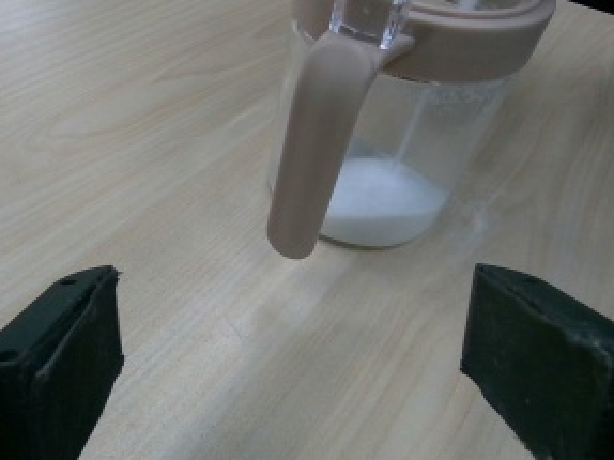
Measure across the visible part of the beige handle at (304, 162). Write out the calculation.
Physical size ≈ 6.4 cm
Edge pixels: (269, 236), (362, 43)
Size in the image = √((362 − 269)² + (236 − 43)²) = 214 px
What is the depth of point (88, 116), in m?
0.233
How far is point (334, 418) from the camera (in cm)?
14.6
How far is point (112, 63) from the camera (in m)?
0.268
